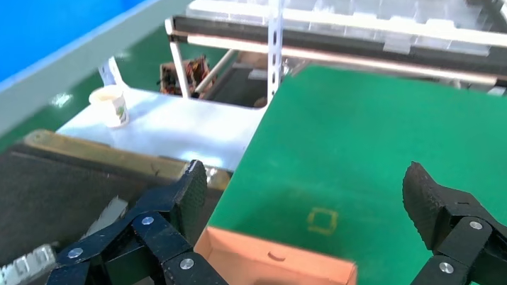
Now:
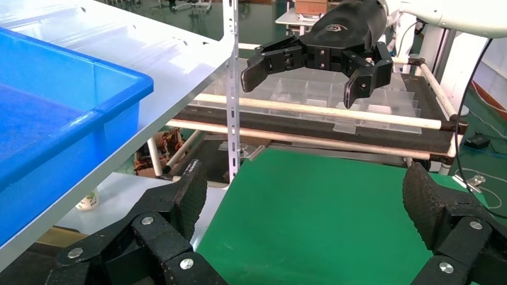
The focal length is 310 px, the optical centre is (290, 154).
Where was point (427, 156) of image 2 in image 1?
[494, 81]
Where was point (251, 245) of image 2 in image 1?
[299, 164]
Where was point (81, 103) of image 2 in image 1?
out of view
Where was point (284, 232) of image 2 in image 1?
[336, 151]
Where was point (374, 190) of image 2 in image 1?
[436, 112]
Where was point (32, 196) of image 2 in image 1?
[32, 32]
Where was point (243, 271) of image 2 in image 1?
[292, 189]
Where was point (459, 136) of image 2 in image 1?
out of view
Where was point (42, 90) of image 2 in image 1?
out of view
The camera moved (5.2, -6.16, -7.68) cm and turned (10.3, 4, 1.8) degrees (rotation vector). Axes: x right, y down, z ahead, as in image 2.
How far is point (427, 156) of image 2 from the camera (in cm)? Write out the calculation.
Same point in image 1: (494, 81)
Lens distortion: small
Corrected for the turn = (494, 81) rotated by (-10.3, -4, -1.8) degrees = (458, 134)
Shift in x = 458 - 427 = 31 px
Pixels from centre = 458 - 290 = 168 px
Depth = (focal length * move right - pixels from centre * move ahead) / shift = (310 * 5.2 - 168 * (-7.68)) / 31 = (1612 - (-1290.24)) / 31 = 2902.24 / 31 = 93.6 cm
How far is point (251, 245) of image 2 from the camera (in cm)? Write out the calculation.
Same point in image 1: (299, 164)
Lens distortion: small
Corrected for the turn = (299, 164) rotated by (-10.3, -4, -1.8) degrees = (278, 221)
Shift in x = 278 - 251 = 27 px
Pixels from centre = 278 - 290 = -12 px
Depth = (focal length * move right - pixels from centre * move ahead) / shift = (310 * 5.2 - (-12) * (-7.68)) / 27 = (1612 - 92.16) / 27 = 1519.84 / 27 = 56.3 cm
